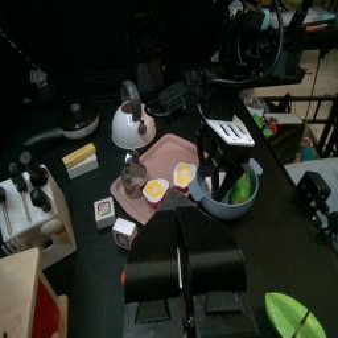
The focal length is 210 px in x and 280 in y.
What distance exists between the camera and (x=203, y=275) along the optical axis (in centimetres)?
6.2

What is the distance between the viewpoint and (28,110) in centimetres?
73.0

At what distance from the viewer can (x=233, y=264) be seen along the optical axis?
0.207 ft

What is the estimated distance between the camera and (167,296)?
0.205 ft

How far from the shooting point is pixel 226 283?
63mm

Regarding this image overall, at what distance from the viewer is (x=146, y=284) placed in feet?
0.204
